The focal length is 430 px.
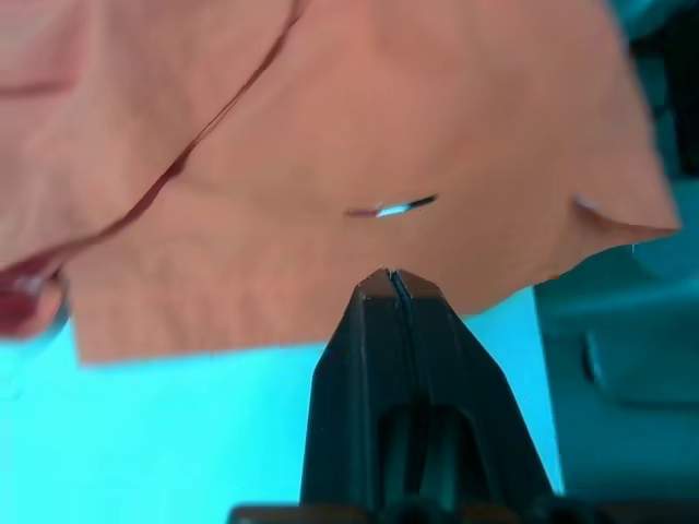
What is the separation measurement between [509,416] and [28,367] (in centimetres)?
17.4

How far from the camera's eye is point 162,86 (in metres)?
0.165

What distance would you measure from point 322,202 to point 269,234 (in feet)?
0.076

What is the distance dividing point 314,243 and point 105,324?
3.17 inches

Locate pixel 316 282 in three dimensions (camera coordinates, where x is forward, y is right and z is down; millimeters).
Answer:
(151, -12, 6)

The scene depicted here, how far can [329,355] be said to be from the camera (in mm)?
72

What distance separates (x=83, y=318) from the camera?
0.153 m

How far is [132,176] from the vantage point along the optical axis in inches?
6.15

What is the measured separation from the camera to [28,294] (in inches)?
6.23

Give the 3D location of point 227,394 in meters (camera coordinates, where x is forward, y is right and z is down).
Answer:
(0.155, -0.044, 0.047)

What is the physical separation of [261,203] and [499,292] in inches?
3.59

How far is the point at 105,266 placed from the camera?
0.152m

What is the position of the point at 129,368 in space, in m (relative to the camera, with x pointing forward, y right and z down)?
(0.156, -0.081, 0.038)

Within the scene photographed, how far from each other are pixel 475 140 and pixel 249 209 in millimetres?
89

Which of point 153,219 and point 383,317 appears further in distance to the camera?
point 153,219

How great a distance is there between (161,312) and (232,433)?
0.050m

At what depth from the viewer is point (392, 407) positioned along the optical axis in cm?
6.1

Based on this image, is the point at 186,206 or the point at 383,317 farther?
the point at 186,206

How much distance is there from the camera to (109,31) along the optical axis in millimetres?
165

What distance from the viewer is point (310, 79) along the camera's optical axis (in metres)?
0.173

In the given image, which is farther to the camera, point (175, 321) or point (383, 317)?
point (175, 321)
